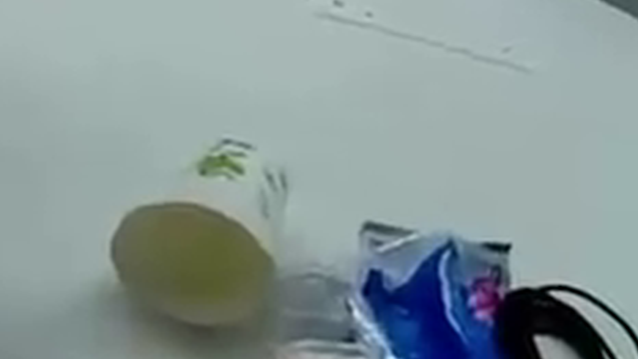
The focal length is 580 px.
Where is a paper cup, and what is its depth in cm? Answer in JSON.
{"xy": [195, 256], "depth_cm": 23.4}
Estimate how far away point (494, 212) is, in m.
0.41
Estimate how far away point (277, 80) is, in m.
0.43
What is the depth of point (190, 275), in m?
0.24
